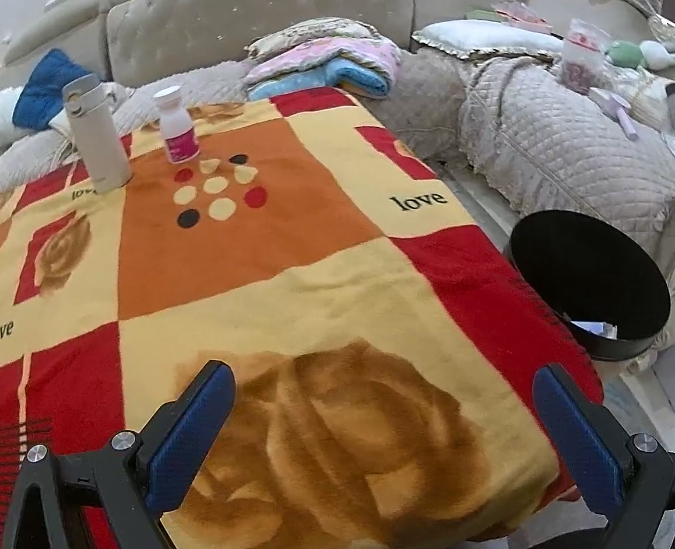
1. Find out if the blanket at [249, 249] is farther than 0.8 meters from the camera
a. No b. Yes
a
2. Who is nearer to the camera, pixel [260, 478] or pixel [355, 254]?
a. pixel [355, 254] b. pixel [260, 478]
b
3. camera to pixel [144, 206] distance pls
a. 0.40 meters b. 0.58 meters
a
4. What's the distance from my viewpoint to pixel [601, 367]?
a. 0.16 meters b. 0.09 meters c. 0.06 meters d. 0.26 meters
d
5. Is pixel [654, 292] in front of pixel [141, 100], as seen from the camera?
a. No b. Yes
b
